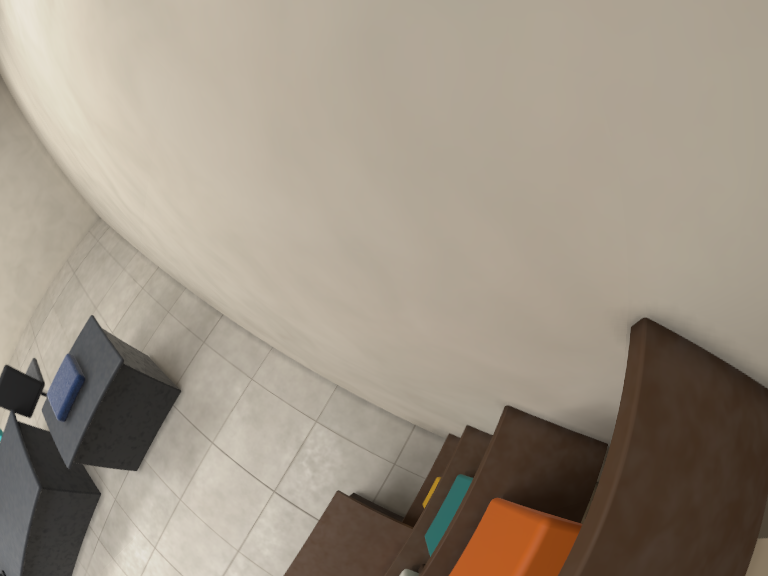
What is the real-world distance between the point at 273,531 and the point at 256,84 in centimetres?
233.8

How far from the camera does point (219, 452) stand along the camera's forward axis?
1.833 metres

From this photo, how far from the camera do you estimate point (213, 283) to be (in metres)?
1.360

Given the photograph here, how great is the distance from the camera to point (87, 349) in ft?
4.786

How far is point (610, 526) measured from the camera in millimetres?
150

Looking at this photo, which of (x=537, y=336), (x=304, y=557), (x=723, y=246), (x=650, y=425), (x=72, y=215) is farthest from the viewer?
(x=72, y=215)

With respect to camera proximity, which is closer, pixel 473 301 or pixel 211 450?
pixel 473 301

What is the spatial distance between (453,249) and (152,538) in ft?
9.906

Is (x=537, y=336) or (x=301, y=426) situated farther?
(x=301, y=426)

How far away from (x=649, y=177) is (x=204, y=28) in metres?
0.414

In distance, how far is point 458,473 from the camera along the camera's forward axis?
100.8cm

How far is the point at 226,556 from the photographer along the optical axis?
141.5cm

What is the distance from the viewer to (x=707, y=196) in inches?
4.85

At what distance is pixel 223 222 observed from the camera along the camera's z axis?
609 millimetres

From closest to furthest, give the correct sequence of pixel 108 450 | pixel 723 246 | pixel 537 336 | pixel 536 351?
pixel 723 246, pixel 537 336, pixel 536 351, pixel 108 450

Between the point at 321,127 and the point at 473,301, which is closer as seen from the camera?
the point at 321,127

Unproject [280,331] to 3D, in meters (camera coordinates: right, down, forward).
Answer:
(-0.485, 0.204, 1.393)

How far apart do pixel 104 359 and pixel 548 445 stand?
2.381 meters

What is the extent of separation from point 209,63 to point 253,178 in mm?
184

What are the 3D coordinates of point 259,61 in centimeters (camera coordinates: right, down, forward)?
(-11.7, -21.4, 22.2)

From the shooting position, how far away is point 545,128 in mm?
170

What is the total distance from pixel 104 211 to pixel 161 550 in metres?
3.177

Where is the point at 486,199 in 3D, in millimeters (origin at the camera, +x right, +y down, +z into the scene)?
(88, -76, 249)
